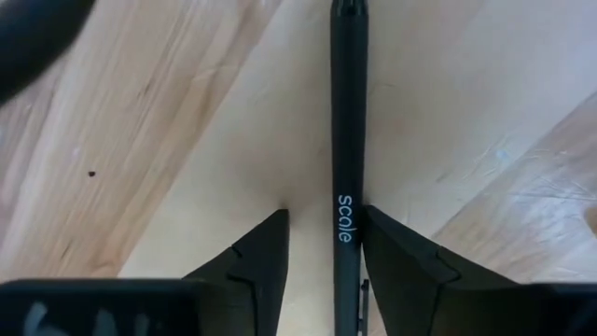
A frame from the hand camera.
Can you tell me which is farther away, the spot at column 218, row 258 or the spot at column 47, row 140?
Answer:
The spot at column 47, row 140 sits farther back.
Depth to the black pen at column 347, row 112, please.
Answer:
Looks like 7.8 cm.
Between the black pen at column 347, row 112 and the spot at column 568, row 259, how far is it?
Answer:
I get 9.6 cm.
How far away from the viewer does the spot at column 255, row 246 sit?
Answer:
Maybe 7.5 cm.
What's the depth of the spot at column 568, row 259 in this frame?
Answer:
10.3 cm from the camera.
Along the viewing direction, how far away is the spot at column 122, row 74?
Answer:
8.2 cm or so.
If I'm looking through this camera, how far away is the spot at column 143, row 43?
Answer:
It's 7.8 cm away.
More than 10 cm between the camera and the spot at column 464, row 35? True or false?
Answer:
false
